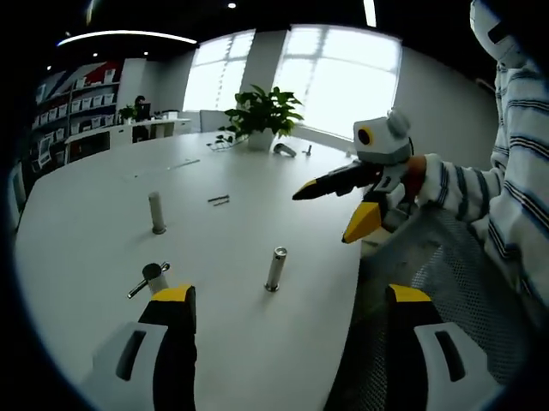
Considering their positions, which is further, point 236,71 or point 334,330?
point 236,71

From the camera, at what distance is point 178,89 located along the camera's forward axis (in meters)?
3.075

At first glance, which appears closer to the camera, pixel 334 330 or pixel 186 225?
pixel 334 330

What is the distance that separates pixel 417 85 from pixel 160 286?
2.832 m

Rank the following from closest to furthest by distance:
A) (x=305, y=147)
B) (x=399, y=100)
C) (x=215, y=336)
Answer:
(x=215, y=336)
(x=305, y=147)
(x=399, y=100)

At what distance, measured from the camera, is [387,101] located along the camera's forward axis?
1.805 m

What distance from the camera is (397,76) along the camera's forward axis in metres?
1.570

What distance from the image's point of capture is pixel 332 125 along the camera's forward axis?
2.244 metres

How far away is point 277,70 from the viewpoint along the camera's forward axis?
2.161 metres

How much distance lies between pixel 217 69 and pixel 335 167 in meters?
3.406

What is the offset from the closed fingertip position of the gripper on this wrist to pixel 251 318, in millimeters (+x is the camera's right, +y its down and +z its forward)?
(-41, 58, 53)

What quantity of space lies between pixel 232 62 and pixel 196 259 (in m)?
3.679

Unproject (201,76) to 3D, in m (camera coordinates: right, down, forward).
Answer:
(-1.812, -2.824, 2.778)

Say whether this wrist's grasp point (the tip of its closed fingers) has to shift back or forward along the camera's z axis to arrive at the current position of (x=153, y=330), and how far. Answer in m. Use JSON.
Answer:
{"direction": "back", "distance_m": 0.064}

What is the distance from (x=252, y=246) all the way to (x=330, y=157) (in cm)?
108.8

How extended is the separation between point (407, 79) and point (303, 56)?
1.503 metres

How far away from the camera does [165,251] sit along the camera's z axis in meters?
0.214

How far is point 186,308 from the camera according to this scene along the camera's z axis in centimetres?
7.4

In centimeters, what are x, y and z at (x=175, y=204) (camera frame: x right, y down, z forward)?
(-22.6, -1.1, 32.2)

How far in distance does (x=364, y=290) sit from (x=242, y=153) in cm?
73.6

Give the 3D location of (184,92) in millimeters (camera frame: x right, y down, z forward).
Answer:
(-2330, -2677, 3053)

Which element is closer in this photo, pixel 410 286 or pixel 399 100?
pixel 410 286

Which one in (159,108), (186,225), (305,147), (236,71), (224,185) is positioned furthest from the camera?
(159,108)

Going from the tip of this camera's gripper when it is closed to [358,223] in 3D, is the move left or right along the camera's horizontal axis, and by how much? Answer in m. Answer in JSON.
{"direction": "right", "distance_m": 0.062}

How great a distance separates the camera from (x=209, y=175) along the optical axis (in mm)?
489

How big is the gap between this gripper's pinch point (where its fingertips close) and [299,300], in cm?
10.4

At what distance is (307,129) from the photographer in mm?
2381
